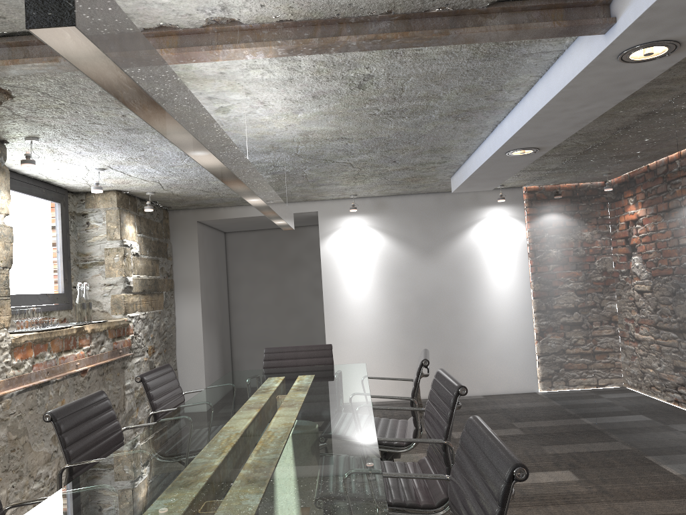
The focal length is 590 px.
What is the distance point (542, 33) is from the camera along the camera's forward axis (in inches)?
81.3

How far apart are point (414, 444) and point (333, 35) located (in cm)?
194

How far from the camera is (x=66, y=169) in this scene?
13.4 feet

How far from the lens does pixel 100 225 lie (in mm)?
4950

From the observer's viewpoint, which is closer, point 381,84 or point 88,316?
point 381,84

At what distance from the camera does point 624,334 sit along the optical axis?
13.5 feet

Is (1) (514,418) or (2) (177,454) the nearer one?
(2) (177,454)

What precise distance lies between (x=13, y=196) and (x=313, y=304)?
13.6 feet

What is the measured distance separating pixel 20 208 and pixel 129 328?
1.31m

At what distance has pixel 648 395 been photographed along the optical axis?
12.5 ft

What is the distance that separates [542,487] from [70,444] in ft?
8.37

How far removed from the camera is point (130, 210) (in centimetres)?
521

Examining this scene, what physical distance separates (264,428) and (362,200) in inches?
168

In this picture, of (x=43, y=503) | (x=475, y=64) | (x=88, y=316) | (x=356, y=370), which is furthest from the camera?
(x=88, y=316)

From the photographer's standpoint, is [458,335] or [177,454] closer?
[177,454]

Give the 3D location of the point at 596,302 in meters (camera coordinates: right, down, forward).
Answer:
(1.94, 0.35, 4.55)

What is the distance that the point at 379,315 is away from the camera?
6.24m

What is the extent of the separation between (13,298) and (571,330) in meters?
4.34

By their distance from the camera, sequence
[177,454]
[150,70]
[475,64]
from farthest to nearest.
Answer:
[475,64]
[177,454]
[150,70]

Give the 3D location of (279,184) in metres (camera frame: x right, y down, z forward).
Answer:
(-0.55, -0.64, 5.19)

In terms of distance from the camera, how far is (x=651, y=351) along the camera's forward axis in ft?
12.3

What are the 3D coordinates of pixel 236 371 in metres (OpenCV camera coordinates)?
(-0.71, 0.75, 3.92)

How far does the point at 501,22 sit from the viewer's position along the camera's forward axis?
81.2 inches
